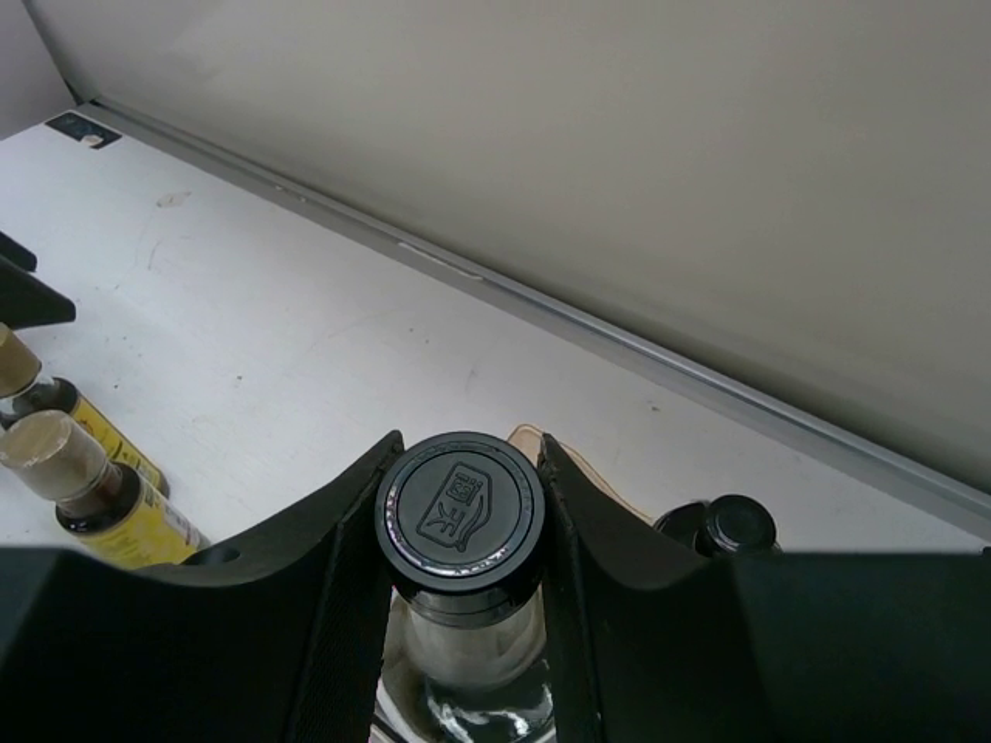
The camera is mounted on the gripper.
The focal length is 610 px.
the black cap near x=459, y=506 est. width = 3 cm
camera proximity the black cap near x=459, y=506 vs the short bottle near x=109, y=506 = the black cap
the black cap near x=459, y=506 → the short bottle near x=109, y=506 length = 23 cm
